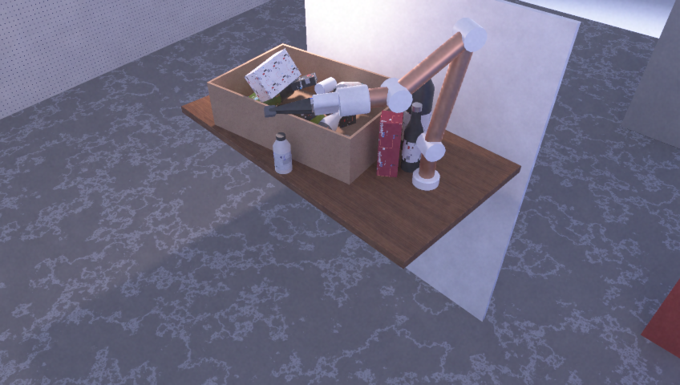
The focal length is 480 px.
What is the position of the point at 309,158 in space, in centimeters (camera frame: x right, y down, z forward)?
(-9.7, -11.0, 156.0)

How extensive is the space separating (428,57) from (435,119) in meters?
0.20

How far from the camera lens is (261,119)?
1598 mm

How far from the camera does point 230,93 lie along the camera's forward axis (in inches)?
63.93

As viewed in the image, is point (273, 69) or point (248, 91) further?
point (248, 91)

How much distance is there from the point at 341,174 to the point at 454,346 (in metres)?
1.07

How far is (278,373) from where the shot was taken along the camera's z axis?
201.8cm

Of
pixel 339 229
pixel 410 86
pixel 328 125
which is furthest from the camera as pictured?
pixel 339 229

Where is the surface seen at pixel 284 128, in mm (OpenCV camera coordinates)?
(-179, -205, 1556)

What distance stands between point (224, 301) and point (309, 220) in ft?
2.19

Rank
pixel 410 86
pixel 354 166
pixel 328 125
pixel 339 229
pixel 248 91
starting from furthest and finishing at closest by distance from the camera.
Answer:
pixel 339 229 → pixel 248 91 → pixel 328 125 → pixel 354 166 → pixel 410 86

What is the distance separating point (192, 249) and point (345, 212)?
1.41 m

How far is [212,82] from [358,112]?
0.70 m

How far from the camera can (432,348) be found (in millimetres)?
2108

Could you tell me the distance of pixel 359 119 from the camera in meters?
1.80

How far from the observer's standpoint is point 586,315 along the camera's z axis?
2.24 meters

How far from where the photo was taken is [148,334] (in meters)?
2.16

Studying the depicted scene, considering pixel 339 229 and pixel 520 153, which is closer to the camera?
pixel 520 153

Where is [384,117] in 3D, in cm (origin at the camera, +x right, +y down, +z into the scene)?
(13.2, -22.3, 144.3)

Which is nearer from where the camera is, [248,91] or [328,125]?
[328,125]

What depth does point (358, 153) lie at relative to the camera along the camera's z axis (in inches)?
58.30

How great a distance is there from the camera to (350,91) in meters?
1.19

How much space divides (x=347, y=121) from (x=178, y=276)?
1.26m
